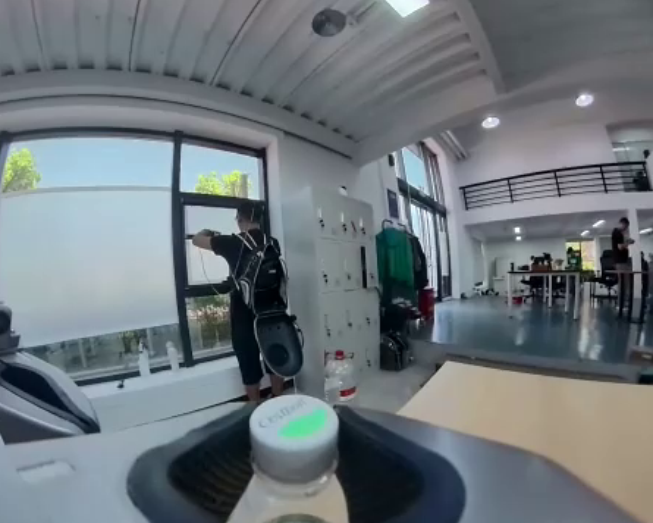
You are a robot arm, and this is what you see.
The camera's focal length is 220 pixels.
From the camera's viewpoint, the closer of the point at [273, 338] and the point at [323, 113] is the point at [273, 338].
From the look of it, the point at [96, 382] is 99 cm from the camera.
The estimated distance from the point at [144, 387] to the point at [292, 181] is 218 cm.
